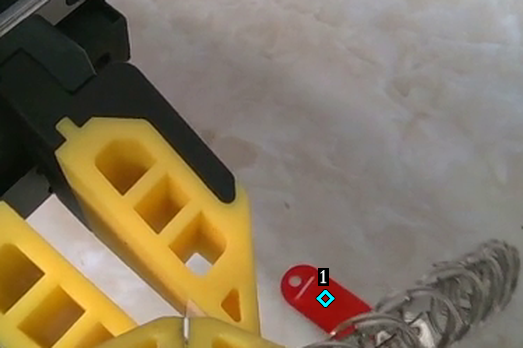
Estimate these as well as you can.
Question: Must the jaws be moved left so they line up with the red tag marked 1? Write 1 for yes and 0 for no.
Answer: 0

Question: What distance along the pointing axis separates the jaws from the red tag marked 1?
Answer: Around 13.1 centimetres

